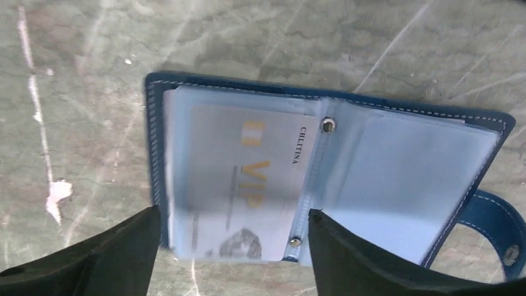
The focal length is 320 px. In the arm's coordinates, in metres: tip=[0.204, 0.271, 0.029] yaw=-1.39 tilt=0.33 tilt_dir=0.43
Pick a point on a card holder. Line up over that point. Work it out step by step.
Card holder: at (397, 162)
Spot straight below the gripper: (234, 200)
Gap right in the picture: about 0.073 m
Gap up in the picture: about 0.024 m
Picture right, in the arm's axes = (cos(yaw), sin(yaw)) = (cos(-1.39), sin(-1.39)) = (0.180, -0.984)
Picture up, in the arm's axes = (-sin(yaw), cos(yaw)) = (0.984, 0.180)
Move = gap right * picture right + gap up * picture up = 0.073 * (0.180, -0.984) + 0.024 * (0.984, 0.180) = (0.037, -0.068) m
Goal = tip + move = (0.204, 0.271) + (0.037, -0.068) = (0.241, 0.203) m
Length of the move = sqrt(0.037^2 + (-0.068)^2) = 0.077 m
Lined up to begin with (within 0.02 m)? 0.077 >= 0.02, so no
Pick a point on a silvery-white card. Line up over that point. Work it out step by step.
Silvery-white card: at (248, 150)
Spot straight below the gripper: (234, 200)
Gap right in the picture: about 0.006 m
Gap up in the picture: about 0.028 m
Picture right, in the arm's axes = (cos(yaw), sin(yaw)) = (cos(-1.39), sin(-1.39)) = (0.180, -0.984)
Picture up, in the arm's axes = (-sin(yaw), cos(yaw)) = (0.984, 0.180)
Move = gap right * picture right + gap up * picture up = 0.006 * (0.180, -0.984) + 0.028 * (0.984, 0.180) = (0.029, -0.001) m
Goal = tip + move = (0.204, 0.271) + (0.029, -0.001) = (0.233, 0.270) m
Length of the move = sqrt(0.029^2 + (-0.001)^2) = 0.029 m
Lined up to begin with (within 0.02 m)? 0.029 >= 0.02, so no
